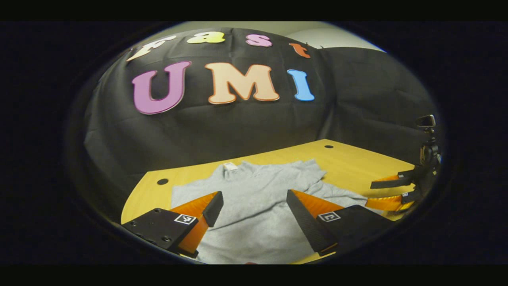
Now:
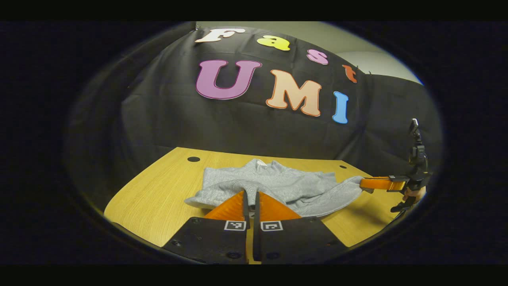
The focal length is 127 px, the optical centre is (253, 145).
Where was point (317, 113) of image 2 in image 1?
[275, 96]
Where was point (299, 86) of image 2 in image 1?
[243, 73]
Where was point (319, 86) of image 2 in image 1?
[268, 68]
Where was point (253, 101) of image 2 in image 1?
[196, 104]
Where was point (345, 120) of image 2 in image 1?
[311, 97]
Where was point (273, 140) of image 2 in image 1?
[237, 138]
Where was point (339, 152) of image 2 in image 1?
[319, 130]
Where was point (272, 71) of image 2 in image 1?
[207, 66]
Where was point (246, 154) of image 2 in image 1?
[214, 161]
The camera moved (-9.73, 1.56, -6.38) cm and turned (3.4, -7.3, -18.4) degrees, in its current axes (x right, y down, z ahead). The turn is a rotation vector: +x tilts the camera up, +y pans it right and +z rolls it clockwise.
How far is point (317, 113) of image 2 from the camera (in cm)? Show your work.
In image 1: (275, 96)
Lens distortion: too large to triangulate
Depth ≈ 66.1 cm
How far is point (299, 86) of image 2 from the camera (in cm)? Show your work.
In image 1: (243, 73)
Lens distortion: too large to triangulate
Depth ≈ 58.8 cm
